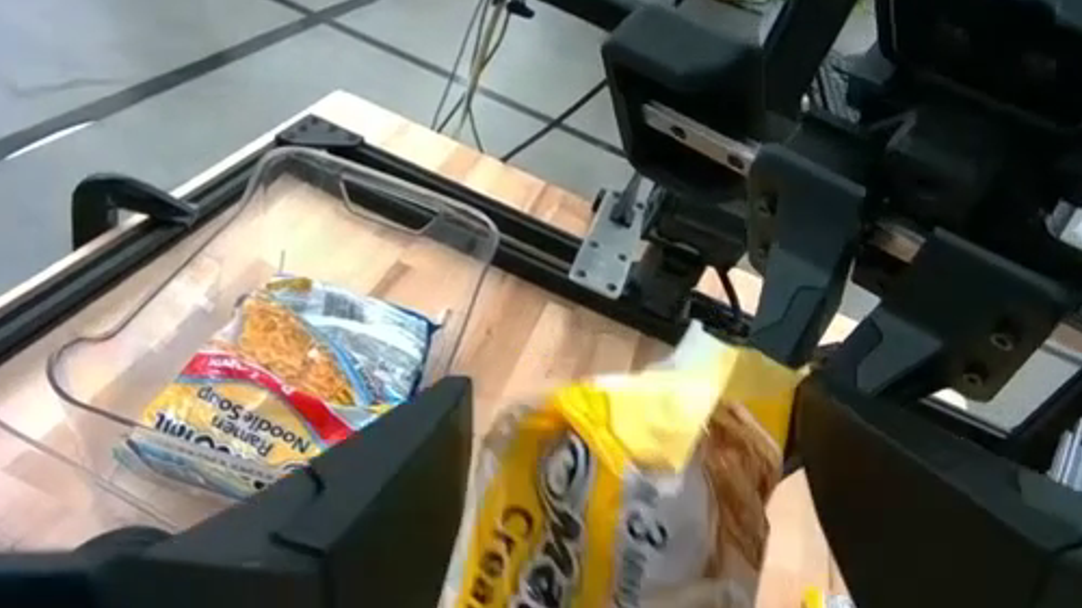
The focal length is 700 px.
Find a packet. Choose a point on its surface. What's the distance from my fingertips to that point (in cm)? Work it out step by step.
Where the fingertips would meet: pixel (642, 404), depth ≈ 11.0 cm
Packet: pixel (314, 360), depth ≈ 40.5 cm
Forward = object depth − fingertip depth = 40.5 − 11.0 = 29.5 cm
Right of the fingertips ≈ -16.2 cm
Down from the fingertips ≈ 2.7 cm
Total distance = √(forward² + right² + down²) = √(29.5² + (-16.2)² + 2.7²) = 33.8 cm
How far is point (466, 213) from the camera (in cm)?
65.3
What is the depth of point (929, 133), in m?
0.16
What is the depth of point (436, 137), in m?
0.77
